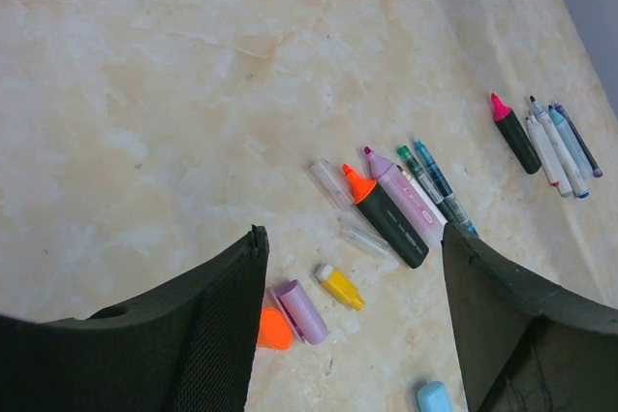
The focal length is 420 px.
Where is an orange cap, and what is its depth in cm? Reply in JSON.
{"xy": [275, 336], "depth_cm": 23.7}
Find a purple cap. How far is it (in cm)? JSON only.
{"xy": [295, 305], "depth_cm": 25.8}
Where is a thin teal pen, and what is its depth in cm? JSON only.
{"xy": [424, 154], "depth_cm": 37.4}
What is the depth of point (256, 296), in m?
0.13
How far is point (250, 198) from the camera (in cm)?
28.0
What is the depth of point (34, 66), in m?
0.23
